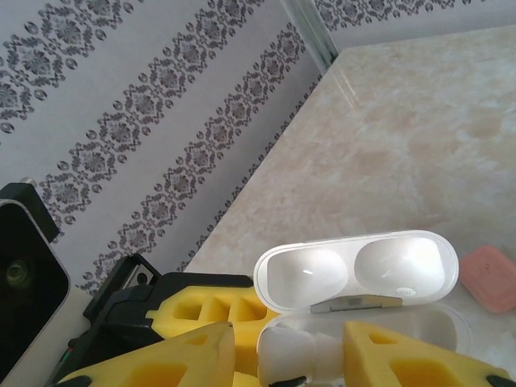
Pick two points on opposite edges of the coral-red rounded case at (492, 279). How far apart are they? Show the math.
True size ~ 4.7 cm
Opposite edges: (474, 298), (511, 261)
Size in pixels = sqrt((511 - 474)**2 + (298 - 261)**2) = 52 px
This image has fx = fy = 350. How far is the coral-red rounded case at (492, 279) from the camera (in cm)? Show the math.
Depth = focal length * true size / size in pixels = 350 * 4.7 / 52 = 31.6 cm
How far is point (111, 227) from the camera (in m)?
0.567
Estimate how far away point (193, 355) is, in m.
0.072
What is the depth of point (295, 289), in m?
0.110
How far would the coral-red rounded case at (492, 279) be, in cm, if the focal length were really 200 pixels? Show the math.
Depth = focal length * true size / size in pixels = 200 * 4.7 / 52 = 18.1 cm
